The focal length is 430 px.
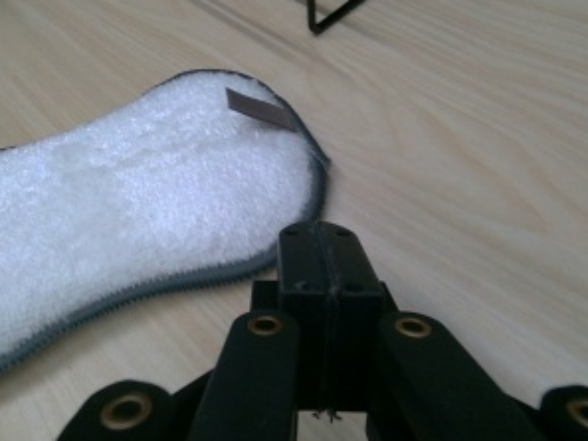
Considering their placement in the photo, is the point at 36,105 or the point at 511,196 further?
the point at 36,105

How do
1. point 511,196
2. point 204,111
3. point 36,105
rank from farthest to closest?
1. point 36,105
2. point 204,111
3. point 511,196

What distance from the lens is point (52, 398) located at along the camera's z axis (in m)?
0.13

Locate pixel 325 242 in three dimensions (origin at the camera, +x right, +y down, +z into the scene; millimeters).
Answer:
(7, 5, 94)

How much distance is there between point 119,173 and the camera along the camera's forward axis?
0.17m

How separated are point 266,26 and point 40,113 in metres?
0.12

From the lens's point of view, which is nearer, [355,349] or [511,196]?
[355,349]

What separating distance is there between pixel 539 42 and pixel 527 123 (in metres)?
0.05

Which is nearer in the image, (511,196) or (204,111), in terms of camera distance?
(511,196)

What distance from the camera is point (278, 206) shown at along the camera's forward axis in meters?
0.16

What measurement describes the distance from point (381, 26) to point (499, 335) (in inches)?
5.96

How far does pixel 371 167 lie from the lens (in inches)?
6.66

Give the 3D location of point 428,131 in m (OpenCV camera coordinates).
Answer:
(0.054, -0.036, 0.176)

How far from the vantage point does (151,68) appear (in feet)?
0.69

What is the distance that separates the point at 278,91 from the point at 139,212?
0.08m

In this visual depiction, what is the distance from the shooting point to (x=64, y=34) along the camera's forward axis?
0.23 meters

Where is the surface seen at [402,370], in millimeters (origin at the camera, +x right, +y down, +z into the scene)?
(15, 21, 60)

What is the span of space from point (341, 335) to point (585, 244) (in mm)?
114

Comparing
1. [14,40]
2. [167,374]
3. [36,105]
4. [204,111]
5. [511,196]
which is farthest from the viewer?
[14,40]

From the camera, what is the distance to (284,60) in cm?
20.4

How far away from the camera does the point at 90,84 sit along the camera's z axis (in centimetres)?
20.7

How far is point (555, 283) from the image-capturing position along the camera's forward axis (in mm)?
141

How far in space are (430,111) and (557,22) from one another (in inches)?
3.18
